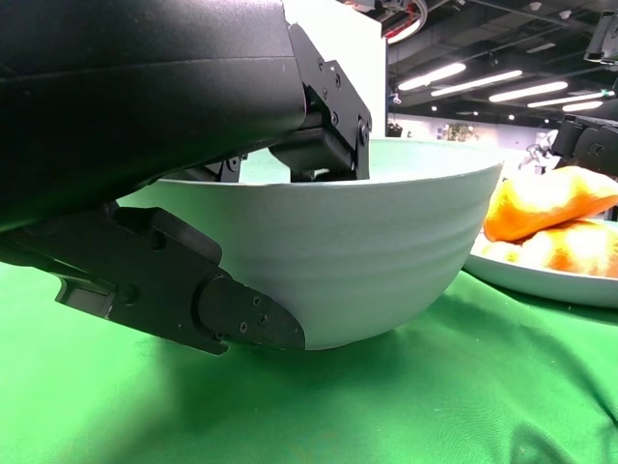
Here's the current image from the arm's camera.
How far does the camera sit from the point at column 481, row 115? 5.487 m
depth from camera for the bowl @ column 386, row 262 0.127 m
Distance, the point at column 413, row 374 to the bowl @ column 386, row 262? 0.068 m
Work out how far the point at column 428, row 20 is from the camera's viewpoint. 4.851 m
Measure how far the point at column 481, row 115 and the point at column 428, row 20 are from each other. 1.547 m
